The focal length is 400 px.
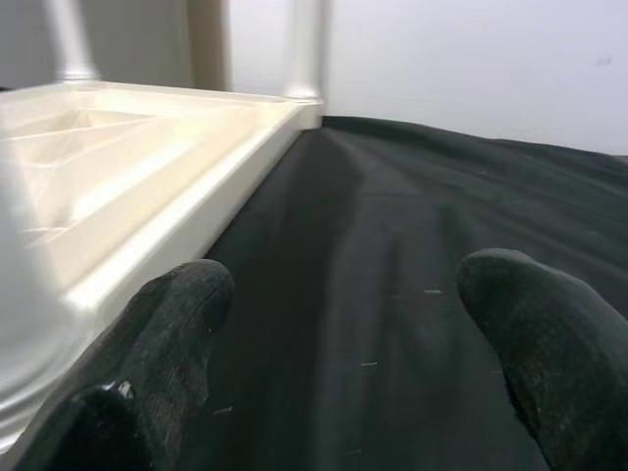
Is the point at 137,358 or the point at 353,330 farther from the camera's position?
the point at 353,330

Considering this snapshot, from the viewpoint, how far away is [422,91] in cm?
56.2

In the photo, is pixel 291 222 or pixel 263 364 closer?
pixel 263 364

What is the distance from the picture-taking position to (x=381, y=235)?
11.10 inches

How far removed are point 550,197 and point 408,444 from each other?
0.31m

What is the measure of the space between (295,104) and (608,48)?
403mm

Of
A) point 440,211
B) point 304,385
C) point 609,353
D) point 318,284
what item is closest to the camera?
point 609,353

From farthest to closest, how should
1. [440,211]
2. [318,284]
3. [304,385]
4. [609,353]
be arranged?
[440,211] > [318,284] > [304,385] > [609,353]

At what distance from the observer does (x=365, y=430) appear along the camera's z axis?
0.14 meters

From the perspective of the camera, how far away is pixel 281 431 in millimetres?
141

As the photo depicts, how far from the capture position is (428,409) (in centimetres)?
15.5

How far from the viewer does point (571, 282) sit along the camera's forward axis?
0.07 m

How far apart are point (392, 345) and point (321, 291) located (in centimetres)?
5.1

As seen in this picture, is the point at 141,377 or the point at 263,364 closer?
the point at 141,377

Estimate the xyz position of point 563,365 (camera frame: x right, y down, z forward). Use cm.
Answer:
(4.2, 2.3, 6.7)

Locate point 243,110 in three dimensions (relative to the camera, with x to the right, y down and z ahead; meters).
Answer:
(-0.087, -0.147, 0.489)

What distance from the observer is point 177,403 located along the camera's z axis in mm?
67

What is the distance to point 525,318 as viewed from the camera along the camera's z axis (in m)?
0.08

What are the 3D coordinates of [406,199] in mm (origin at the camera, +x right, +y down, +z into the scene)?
(79, -26, 339)

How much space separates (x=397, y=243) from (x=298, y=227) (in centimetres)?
7.2

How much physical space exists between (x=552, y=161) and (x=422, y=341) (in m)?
0.35

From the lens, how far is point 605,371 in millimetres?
60

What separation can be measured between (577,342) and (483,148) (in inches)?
17.13
